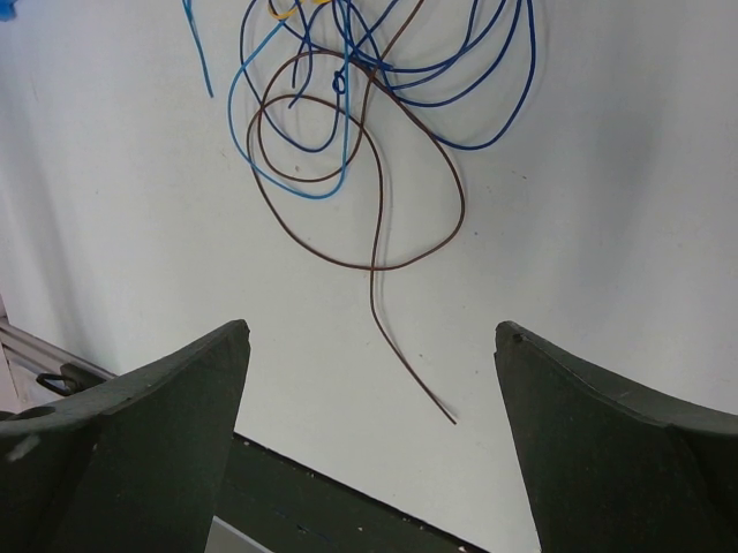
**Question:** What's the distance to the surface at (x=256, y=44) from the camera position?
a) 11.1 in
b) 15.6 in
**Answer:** a)

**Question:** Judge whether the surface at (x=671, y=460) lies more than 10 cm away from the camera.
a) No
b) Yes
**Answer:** a)

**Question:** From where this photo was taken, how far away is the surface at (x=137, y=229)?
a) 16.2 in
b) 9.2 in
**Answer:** a)

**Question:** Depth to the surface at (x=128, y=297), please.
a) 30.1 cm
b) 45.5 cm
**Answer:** b)

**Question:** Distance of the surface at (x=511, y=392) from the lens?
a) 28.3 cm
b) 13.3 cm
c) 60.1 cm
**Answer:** b)

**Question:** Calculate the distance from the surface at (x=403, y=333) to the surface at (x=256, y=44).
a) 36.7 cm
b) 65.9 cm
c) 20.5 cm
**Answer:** c)

